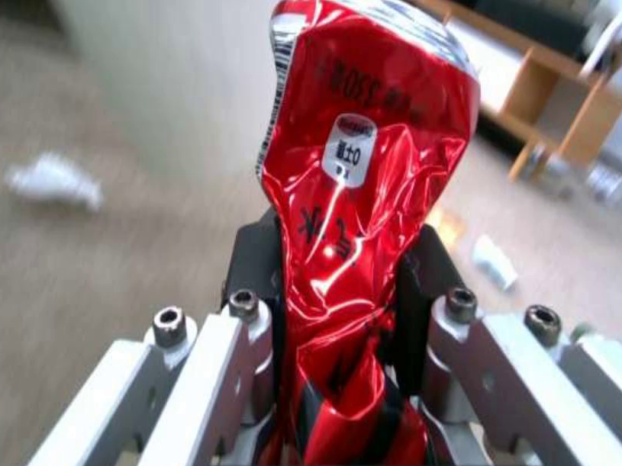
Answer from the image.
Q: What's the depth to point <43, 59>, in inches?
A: 30.1
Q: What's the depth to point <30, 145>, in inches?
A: 22.3
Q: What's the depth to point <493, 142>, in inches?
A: 77.0
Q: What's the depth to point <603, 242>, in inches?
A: 56.5
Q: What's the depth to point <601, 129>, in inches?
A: 61.8
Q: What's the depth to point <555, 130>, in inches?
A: 70.7
